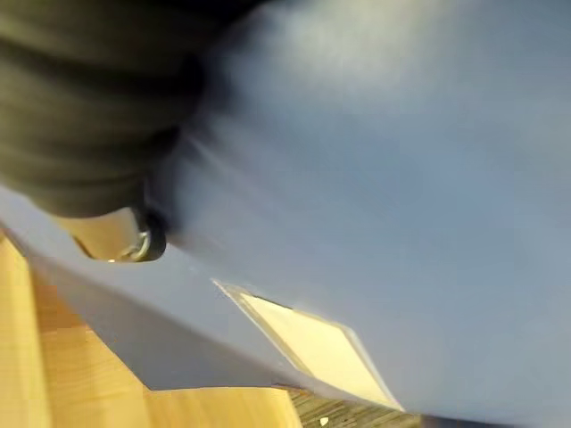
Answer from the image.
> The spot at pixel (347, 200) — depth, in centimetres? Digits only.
6.9
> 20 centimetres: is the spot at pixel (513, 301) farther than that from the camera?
no
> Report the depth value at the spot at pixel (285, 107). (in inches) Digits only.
2.6
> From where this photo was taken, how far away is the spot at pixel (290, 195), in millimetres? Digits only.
75
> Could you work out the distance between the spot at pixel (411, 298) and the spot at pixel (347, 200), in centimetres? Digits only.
4.5
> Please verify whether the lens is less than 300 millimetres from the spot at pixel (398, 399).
yes
